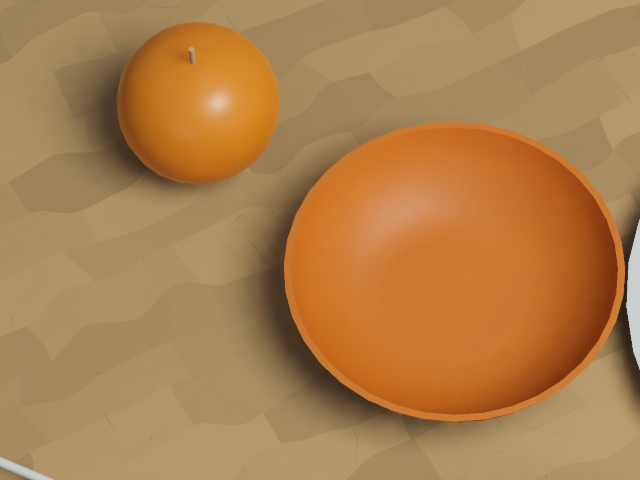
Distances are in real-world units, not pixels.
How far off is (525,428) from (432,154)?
0.128m

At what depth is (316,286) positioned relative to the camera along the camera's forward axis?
1.131m

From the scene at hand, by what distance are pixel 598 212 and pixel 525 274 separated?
4.3cm

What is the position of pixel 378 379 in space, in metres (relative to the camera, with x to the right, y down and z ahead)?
(0.024, 0.058, 1.114)

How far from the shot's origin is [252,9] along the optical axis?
122.1 centimetres

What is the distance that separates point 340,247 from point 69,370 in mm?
127

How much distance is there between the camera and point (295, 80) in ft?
3.942

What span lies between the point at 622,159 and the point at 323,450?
192 millimetres

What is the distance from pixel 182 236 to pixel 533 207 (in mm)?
153

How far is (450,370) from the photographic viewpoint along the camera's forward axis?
1124mm

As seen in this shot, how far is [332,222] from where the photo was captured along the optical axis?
3.753 feet

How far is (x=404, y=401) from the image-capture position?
1.103 m

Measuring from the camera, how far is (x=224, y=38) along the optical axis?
1141 mm

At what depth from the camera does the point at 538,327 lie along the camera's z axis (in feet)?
3.717

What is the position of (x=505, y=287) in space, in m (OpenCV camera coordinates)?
(0.080, 0.020, 1.143)

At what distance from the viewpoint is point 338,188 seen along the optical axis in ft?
3.753

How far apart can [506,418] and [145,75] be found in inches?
8.30

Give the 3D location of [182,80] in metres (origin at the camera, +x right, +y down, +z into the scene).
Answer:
(-0.058, -0.067, 1.127)
